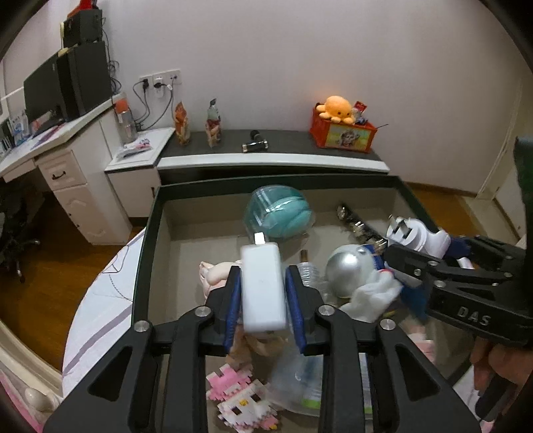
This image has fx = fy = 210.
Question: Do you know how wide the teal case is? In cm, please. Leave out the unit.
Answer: 6.4

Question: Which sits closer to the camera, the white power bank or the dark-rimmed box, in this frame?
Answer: white power bank

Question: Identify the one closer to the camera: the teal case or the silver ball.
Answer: silver ball

